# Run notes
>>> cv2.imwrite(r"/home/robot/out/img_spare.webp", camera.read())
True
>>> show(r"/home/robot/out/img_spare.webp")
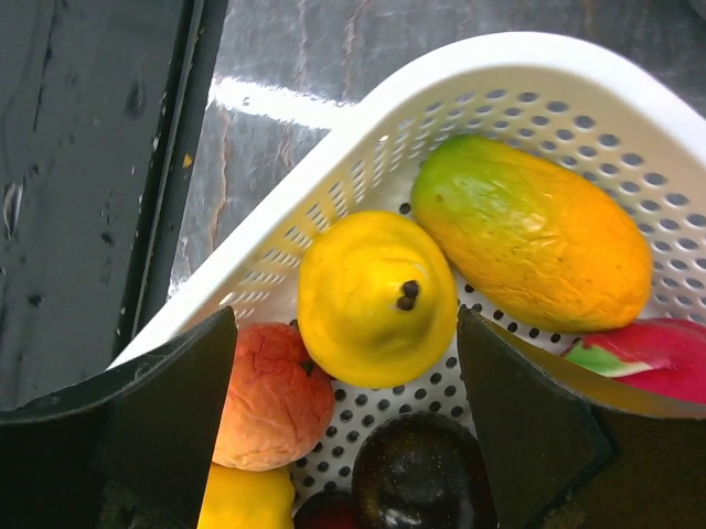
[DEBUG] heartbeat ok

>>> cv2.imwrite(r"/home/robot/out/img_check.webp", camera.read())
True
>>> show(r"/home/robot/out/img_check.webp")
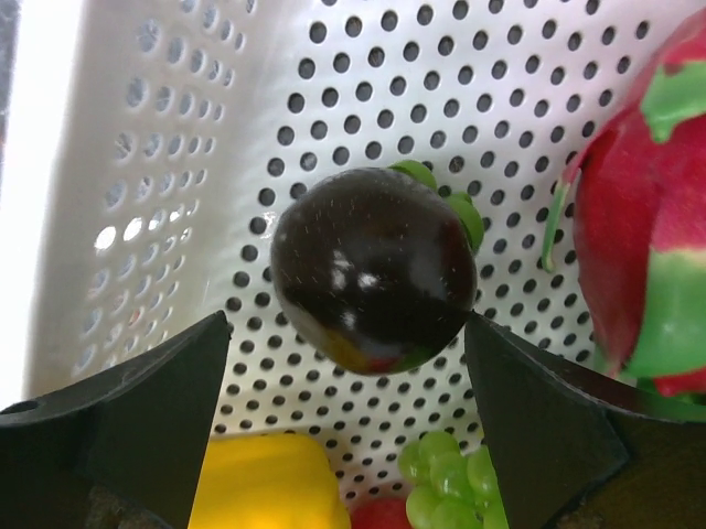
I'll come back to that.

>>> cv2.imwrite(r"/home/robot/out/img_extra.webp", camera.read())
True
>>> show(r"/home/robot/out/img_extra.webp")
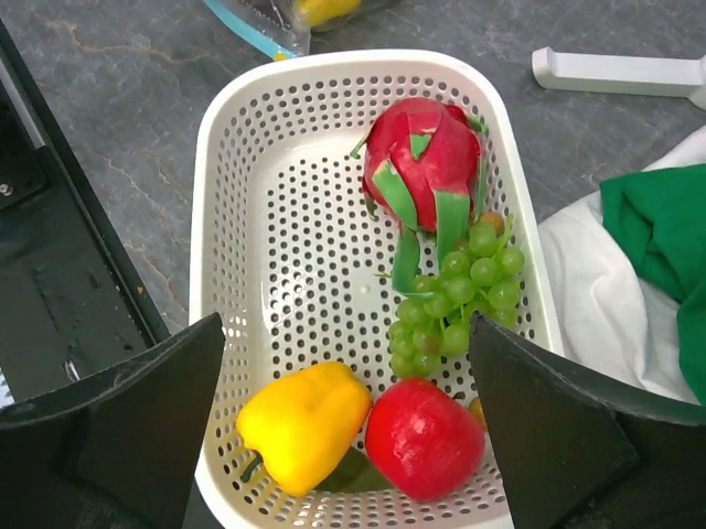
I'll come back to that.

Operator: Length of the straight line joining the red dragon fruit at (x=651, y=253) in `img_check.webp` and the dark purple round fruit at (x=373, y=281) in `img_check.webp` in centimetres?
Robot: 6.7 cm
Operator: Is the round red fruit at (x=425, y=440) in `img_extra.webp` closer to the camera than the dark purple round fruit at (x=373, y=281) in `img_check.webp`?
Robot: Nope
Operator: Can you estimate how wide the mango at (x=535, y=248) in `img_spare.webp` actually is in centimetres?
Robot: 6.1 cm
